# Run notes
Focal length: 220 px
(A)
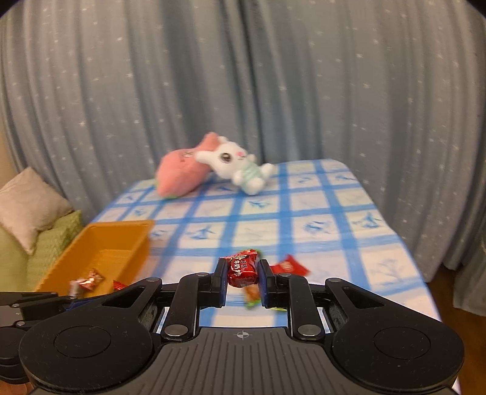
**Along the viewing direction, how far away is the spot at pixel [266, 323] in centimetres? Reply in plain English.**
It's about 29 cm away.

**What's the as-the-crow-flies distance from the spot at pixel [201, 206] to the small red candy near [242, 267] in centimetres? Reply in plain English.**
approx 48 cm

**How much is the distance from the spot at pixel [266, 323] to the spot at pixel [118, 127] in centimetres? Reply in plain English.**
Looks like 93 cm.

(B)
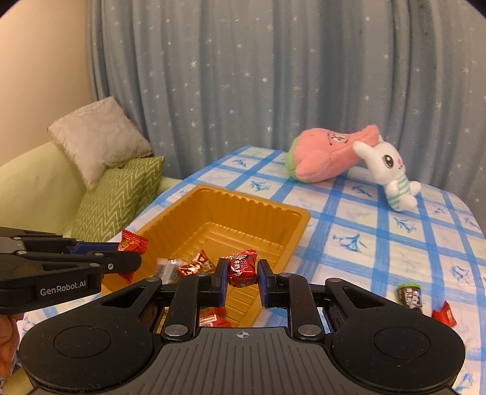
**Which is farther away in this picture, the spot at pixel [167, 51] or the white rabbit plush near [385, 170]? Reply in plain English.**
It would be the spot at pixel [167, 51].

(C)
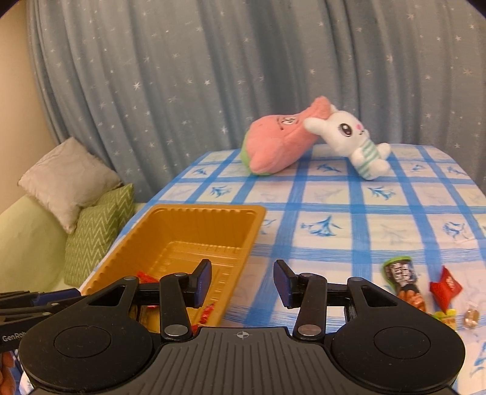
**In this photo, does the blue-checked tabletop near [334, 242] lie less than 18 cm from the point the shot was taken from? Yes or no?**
No.

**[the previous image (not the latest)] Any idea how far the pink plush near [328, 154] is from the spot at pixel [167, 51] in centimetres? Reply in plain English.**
Looks like 88 cm.

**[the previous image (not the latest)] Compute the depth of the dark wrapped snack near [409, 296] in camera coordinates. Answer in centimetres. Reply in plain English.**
Approximately 24 cm.

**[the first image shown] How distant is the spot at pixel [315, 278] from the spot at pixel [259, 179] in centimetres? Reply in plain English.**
30 cm

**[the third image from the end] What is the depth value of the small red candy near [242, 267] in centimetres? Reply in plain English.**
Depth: 13 cm.

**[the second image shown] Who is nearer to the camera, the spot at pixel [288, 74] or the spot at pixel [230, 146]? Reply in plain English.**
Looks like the spot at pixel [288, 74].

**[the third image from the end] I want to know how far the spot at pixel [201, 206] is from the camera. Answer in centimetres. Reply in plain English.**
Roughly 60 cm.

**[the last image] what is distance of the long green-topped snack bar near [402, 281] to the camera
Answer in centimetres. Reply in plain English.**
The camera is 22 cm from the long green-topped snack bar near [402, 281].

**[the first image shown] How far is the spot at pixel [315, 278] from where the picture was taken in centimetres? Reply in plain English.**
That's 34 cm.

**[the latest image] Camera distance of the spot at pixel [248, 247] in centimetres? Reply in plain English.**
About 27 cm.

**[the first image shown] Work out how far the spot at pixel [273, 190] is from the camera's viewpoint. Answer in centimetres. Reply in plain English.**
Around 61 cm.

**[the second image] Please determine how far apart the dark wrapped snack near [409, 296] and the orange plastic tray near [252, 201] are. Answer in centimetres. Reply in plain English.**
Roughly 30 cm.

